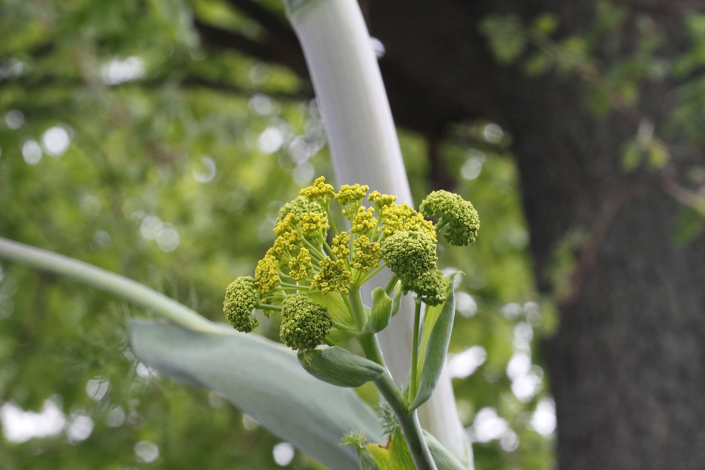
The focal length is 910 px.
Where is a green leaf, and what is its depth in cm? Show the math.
Location: (433, 345)
Opposite edges: (418, 406), (453, 274)
Size in pixels = √((453 - 418)² + (406 - 274)²) = 137 px
Actual size ≈ 5.3 cm
Depth = focal length · actual size / size in pixels = 910 · 5.3 / 137 = 35.2 cm
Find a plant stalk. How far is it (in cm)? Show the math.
Location: (414, 352)
Opposite edges: (412, 401), (417, 297)
Size in pixels = √((417 - 412)² + (401 - 297)²) = 104 px
Actual size ≈ 4.0 cm
Depth = focal length · actual size / size in pixels = 910 · 4.0 / 104 = 35.0 cm
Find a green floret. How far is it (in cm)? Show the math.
Location: (453, 216)
Opposite edges: (428, 194), (475, 237)
Size in pixels = √((475 - 428)² + (237 - 194)²) = 64 px
Actual size ≈ 2.5 cm
Depth = focal length · actual size / size in pixels = 910 · 2.5 / 64 = 35.5 cm
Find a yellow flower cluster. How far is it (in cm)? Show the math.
Location: (405, 221)
Opposite edges: (381, 214), (435, 229)
Size in pixels = √((435 - 381)² + (229 - 214)²) = 56 px
Actual size ≈ 2.1 cm
Depth = focal length · actual size / size in pixels = 910 · 2.1 / 56 = 34.1 cm
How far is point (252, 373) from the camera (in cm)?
47.1
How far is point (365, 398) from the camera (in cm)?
45.7
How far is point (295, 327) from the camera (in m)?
0.33
